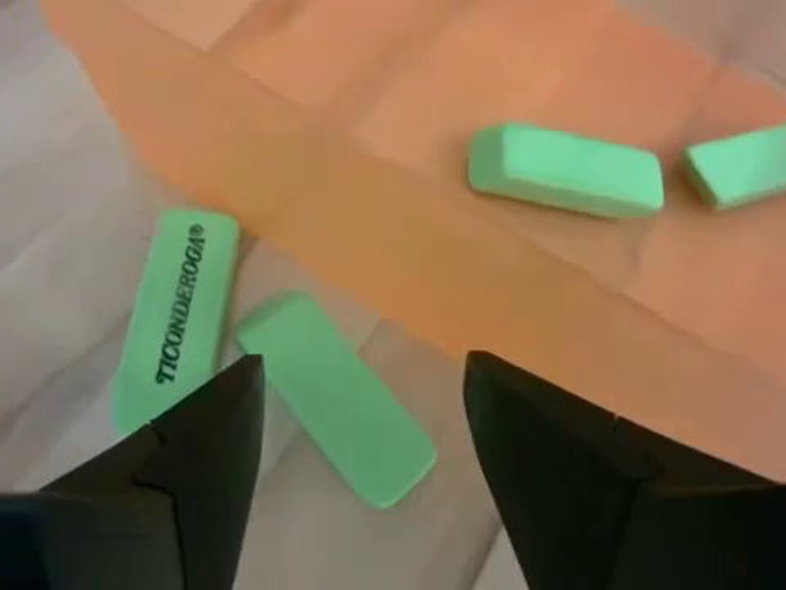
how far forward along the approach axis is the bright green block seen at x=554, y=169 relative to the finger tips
Estimated 7.1 centimetres.
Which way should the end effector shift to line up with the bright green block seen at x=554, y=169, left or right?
Easy: right.
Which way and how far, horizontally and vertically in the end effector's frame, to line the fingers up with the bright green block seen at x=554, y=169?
The gripper should go 6.0 centimetres to the right and 3.4 centimetres up.
